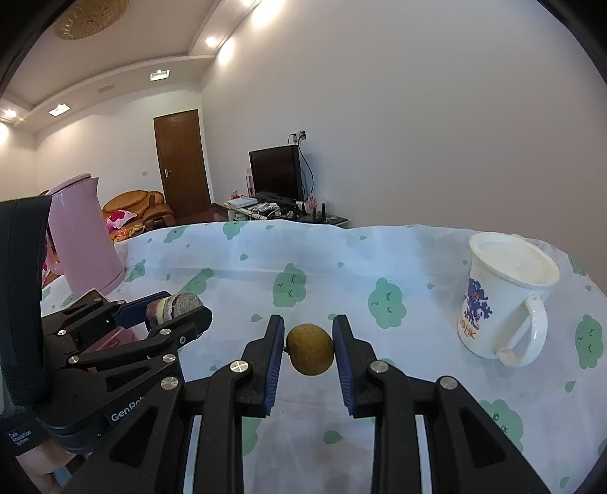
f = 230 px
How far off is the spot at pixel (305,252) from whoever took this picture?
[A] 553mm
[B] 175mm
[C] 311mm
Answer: C
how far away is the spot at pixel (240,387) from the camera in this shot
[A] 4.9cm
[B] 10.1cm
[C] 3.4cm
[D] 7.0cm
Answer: D
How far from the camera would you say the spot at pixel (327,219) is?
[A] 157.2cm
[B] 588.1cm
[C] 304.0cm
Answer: A
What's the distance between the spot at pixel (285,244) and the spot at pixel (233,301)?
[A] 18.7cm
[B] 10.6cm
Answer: B
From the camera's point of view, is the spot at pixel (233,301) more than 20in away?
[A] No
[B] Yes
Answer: A
